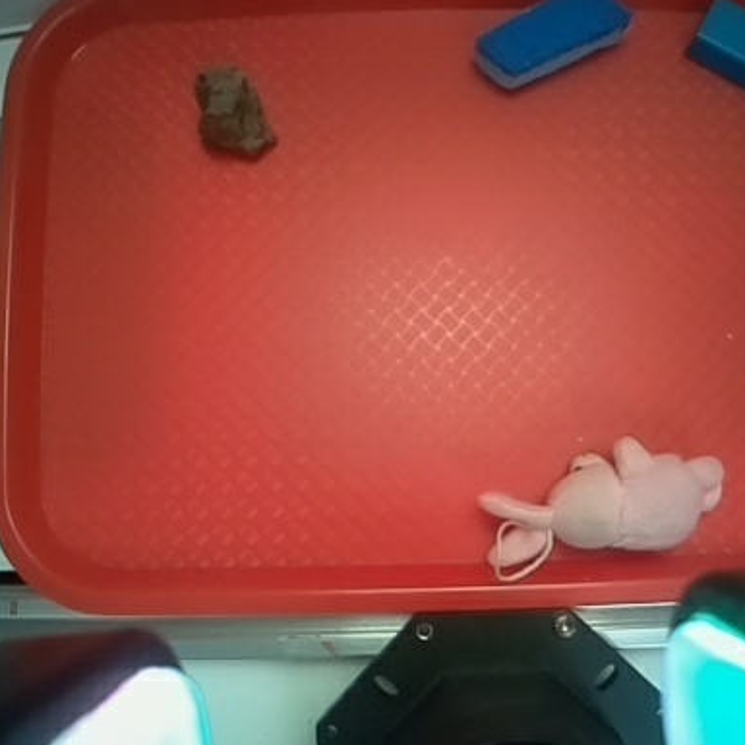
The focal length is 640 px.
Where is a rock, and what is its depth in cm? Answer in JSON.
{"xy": [233, 115], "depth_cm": 26.1}
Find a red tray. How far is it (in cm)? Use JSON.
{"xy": [434, 316], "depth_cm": 28.5}
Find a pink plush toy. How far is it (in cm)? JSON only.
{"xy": [622, 504], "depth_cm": 26.0}
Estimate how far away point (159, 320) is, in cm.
28.2
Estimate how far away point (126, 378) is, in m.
0.28
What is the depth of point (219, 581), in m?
0.27
